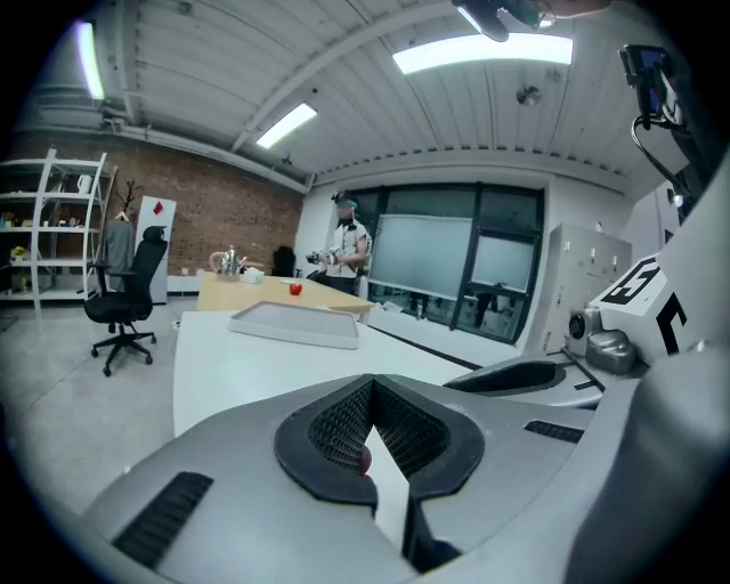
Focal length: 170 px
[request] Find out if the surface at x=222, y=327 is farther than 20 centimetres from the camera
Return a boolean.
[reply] True
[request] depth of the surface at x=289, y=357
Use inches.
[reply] Somewhere near 13.8 inches.
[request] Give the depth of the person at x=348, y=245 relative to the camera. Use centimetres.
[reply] Around 161.2 centimetres.
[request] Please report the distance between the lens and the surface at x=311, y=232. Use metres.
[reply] That's 3.484 metres.
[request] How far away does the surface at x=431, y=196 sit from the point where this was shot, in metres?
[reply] Close to 2.559 metres.
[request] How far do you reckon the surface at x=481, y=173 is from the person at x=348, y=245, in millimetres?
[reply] Best guess: 2056 millimetres.
